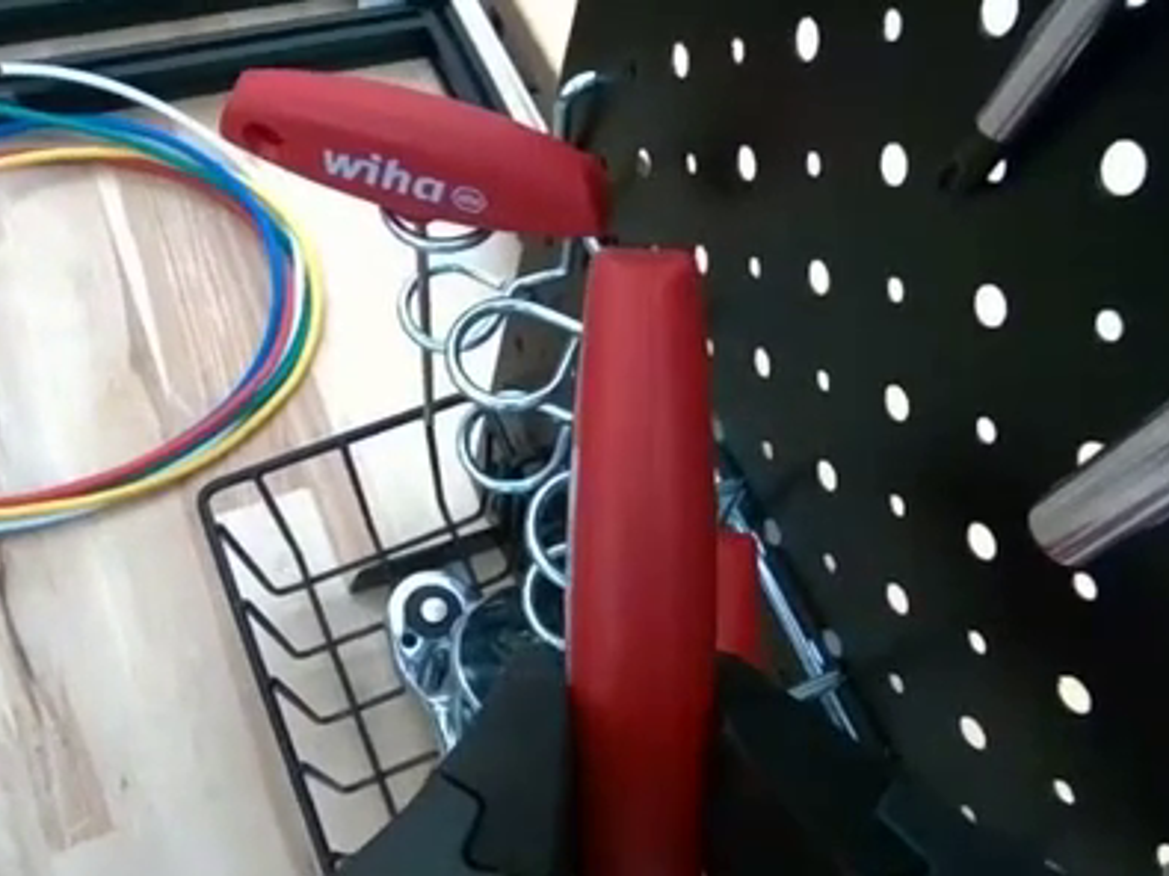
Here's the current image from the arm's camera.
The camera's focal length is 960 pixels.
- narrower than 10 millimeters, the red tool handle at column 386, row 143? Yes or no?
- No.
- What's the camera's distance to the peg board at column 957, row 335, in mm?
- 133 millimeters.
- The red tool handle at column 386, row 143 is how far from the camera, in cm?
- 17.9 centimeters.
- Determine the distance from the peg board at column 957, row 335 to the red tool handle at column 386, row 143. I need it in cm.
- 10.9 centimeters.
